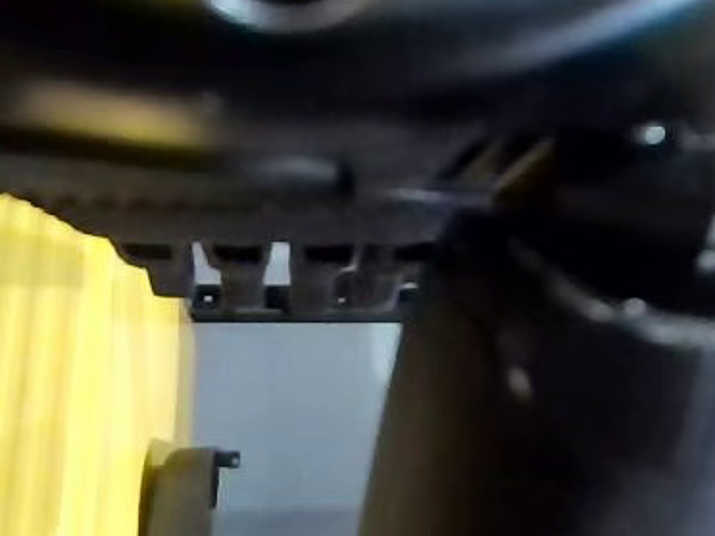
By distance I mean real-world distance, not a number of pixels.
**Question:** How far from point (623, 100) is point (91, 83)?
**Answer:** That's roughly 45 mm.

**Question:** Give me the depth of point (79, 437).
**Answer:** 198 mm.

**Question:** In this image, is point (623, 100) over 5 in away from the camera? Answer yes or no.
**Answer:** No

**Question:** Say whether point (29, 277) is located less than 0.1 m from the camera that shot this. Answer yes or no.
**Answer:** No

